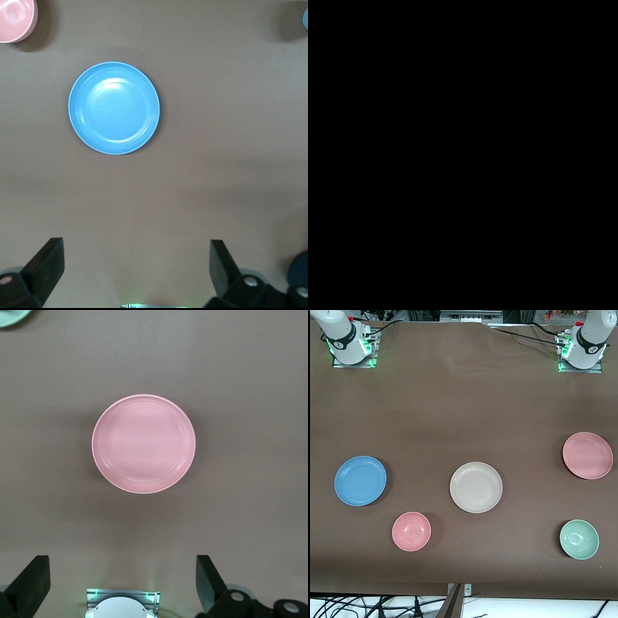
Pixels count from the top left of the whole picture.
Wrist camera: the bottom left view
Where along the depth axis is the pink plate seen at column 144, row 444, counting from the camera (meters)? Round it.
0.50
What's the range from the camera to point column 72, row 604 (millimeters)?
651
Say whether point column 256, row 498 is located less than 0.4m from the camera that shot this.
no
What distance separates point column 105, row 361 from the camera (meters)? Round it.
0.44
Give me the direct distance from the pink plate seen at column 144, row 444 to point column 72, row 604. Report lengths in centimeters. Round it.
49
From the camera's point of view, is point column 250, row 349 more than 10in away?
yes
